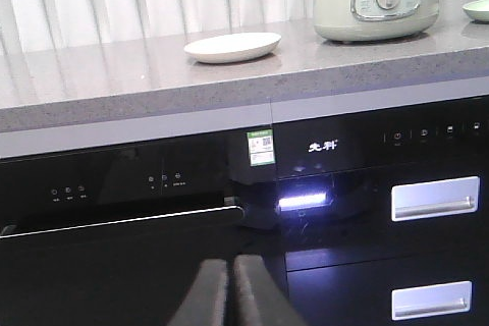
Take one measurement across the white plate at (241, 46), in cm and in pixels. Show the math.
Actual size ≈ 17.0 cm
Opposite edges: (189, 54), (278, 41)
Apparent size = √((278 − 189)² + (54 − 41)²) = 90 px
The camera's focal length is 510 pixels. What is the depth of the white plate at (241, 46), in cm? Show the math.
Distance from the camera = focal length × actual size ÷ apparent size = 510 × 17.0 ÷ 90 = 96.3 cm
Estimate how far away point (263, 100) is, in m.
0.868
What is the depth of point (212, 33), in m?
1.400
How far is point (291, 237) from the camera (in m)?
0.982
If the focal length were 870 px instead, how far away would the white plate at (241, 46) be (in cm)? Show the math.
Distance from the camera = focal length × actual size ÷ apparent size = 870 × 17.0 ÷ 90 = 164.3 cm
